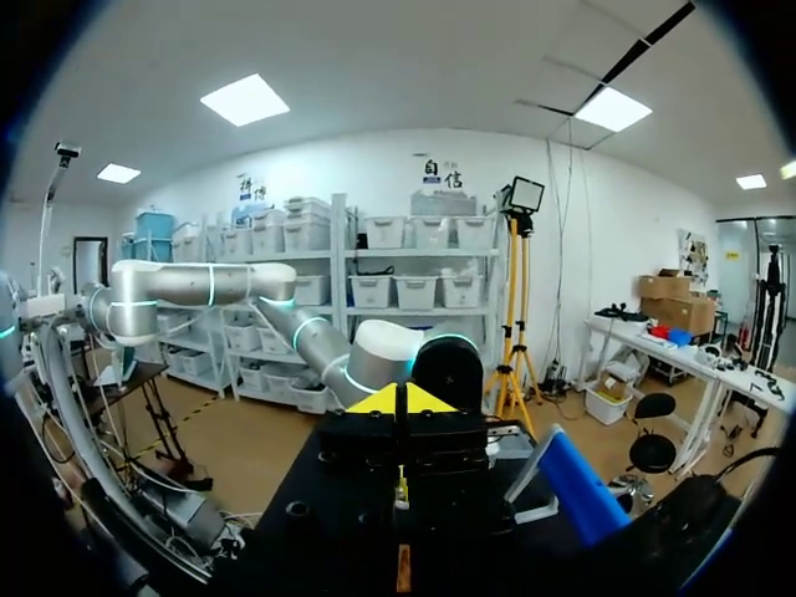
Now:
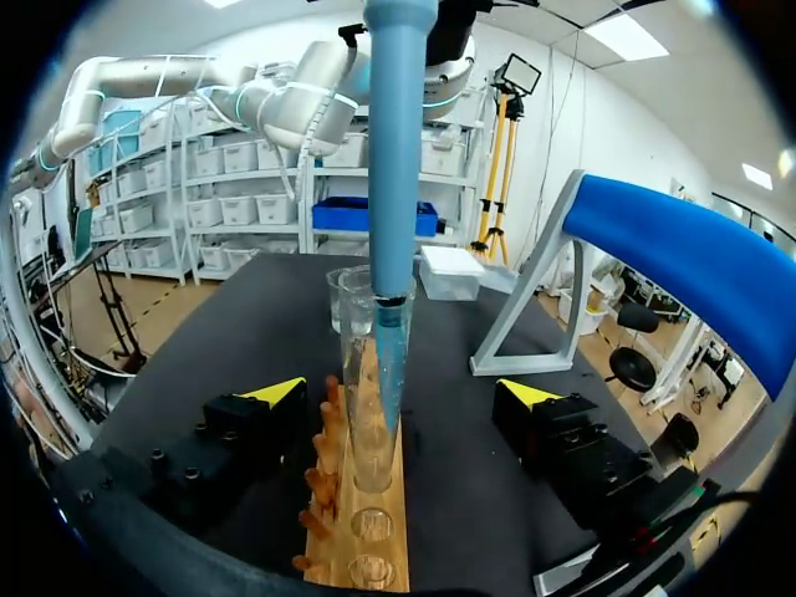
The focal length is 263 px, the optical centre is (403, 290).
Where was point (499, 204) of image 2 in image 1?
[520, 323]
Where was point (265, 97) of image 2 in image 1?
[328, 359]
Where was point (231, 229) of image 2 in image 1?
[270, 357]
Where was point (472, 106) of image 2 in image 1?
[485, 234]
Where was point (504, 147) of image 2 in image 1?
[519, 265]
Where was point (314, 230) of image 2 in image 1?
hidden
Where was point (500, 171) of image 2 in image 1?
[518, 289]
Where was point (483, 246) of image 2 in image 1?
[508, 369]
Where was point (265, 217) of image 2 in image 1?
hidden
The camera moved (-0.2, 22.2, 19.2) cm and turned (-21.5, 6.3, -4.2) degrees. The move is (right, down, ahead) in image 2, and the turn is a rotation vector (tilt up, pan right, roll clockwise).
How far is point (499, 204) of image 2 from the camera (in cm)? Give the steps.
In image 1: (520, 323)
Lens distortion: too large to triangulate
Estimated depth ≈ 176.7 cm
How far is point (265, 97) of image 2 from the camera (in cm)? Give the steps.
In image 1: (328, 359)
Lens distortion: too large to triangulate
Estimated depth ≈ 25.4 cm
